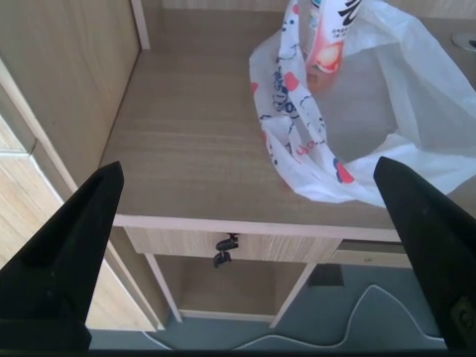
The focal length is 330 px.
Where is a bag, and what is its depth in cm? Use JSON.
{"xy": [401, 110], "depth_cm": 44.6}
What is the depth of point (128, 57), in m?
0.50
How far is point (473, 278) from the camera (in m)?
0.08
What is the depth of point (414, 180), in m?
0.11
